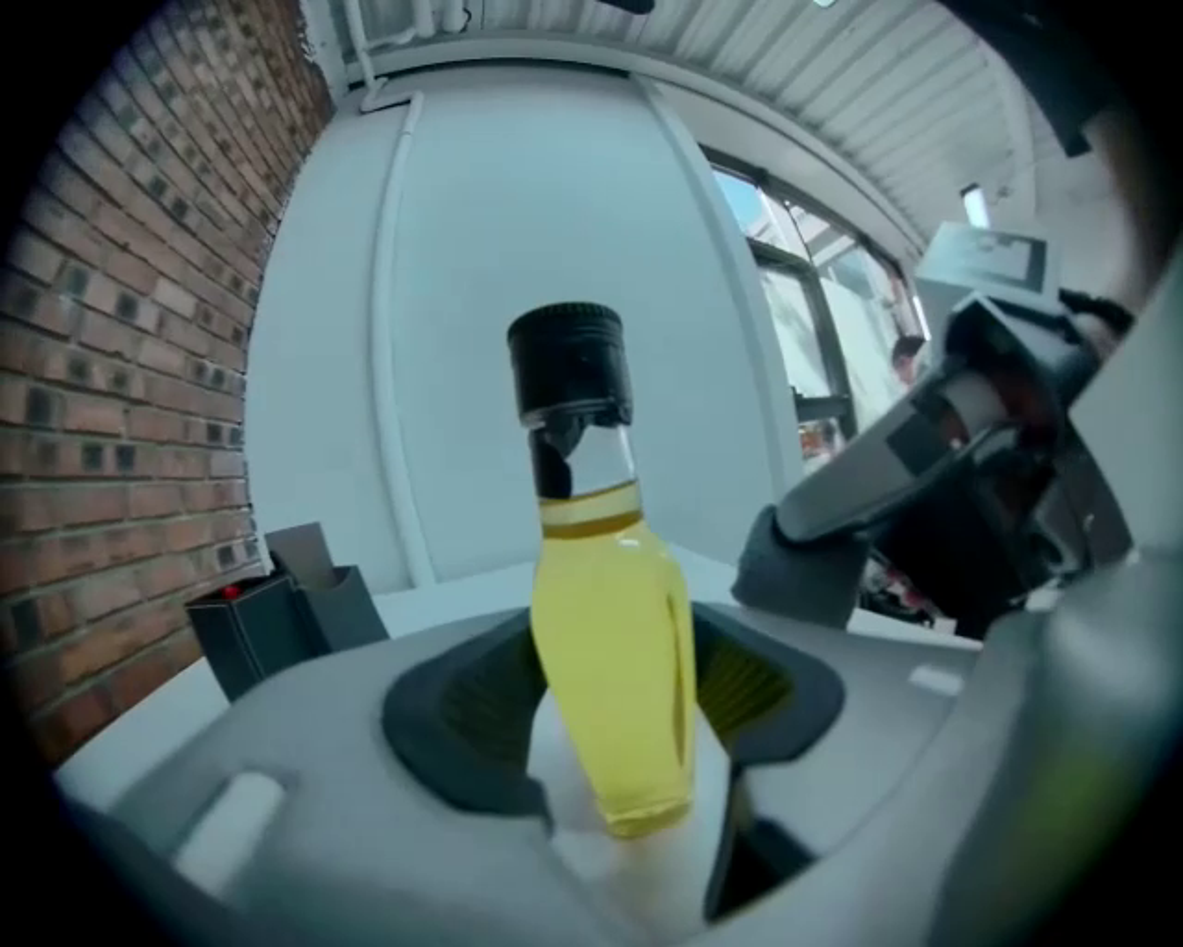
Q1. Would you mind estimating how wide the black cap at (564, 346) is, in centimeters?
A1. Approx. 2.9 centimeters.

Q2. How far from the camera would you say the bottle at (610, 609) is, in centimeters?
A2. Approx. 7.0 centimeters.

